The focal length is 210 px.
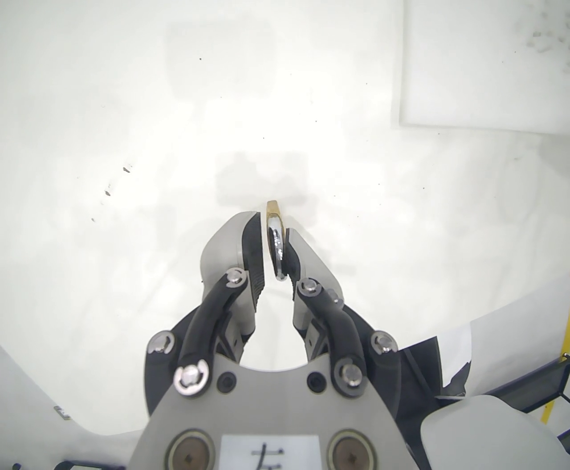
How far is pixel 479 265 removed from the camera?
7.60 inches

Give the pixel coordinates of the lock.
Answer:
(272, 213)

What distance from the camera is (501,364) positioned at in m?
1.201

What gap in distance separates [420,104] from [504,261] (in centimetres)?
17.7

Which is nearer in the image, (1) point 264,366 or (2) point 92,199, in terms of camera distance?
(2) point 92,199

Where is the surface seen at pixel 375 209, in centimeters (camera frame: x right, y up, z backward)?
(7.8, 2.0, -16.8)

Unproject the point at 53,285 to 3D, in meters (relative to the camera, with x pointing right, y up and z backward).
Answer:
(-0.195, -0.045, -0.172)

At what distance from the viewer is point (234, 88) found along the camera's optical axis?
13.5 centimetres

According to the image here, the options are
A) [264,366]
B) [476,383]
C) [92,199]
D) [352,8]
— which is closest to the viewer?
[352,8]

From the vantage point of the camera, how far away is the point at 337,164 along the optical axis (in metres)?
0.155

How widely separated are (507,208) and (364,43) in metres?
0.185

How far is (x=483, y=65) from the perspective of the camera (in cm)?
13.6

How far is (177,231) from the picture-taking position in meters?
0.164

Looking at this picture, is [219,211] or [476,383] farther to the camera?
[476,383]

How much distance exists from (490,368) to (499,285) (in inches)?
66.66

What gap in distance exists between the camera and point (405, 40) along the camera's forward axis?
5.13 inches

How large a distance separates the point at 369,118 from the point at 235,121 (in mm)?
93

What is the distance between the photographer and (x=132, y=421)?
23.3cm
